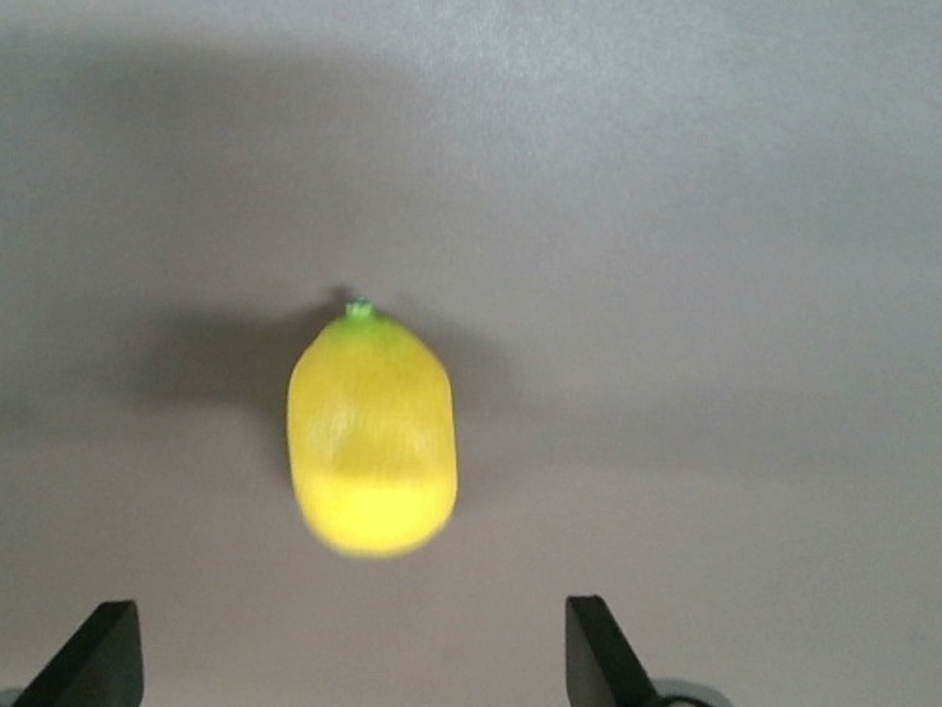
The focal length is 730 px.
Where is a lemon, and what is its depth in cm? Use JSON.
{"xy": [371, 434], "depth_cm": 22.4}
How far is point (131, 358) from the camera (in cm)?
27.3
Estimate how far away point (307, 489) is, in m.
0.234
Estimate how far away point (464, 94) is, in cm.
24.2
